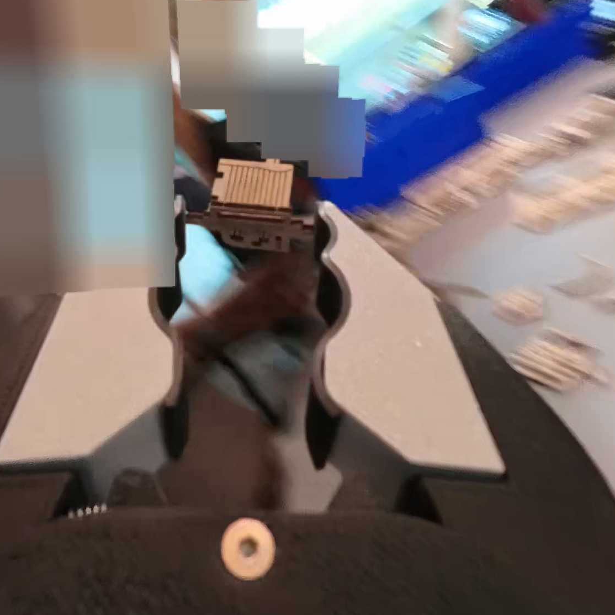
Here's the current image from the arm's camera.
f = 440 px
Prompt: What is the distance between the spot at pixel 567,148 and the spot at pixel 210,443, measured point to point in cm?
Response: 49.1 cm

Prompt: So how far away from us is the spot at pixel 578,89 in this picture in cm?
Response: 71.1 cm

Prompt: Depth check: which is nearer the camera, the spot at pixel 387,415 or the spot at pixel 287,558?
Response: the spot at pixel 287,558

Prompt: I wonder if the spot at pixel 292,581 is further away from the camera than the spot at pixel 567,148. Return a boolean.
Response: false

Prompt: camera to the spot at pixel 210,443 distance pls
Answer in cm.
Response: 35.1 cm

